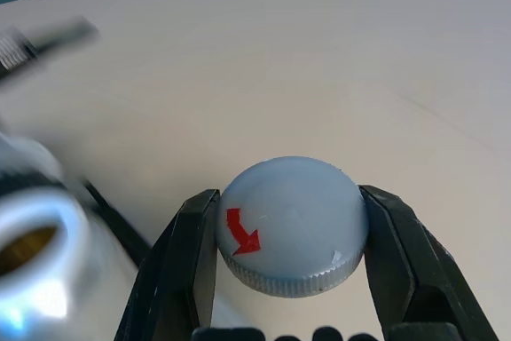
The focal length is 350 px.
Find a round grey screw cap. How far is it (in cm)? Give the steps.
Location: (291, 225)
Opposite edges: (216, 227), (367, 227)
Apparent span = 367 - 216 = 151 px
Actual span ~ 5.0 cm
Depth = focal length * actual span / apparent span = 350 * 5.0 / 151 = 11.6 cm
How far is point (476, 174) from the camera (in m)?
0.378
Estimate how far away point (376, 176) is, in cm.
37.1
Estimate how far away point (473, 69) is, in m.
0.515
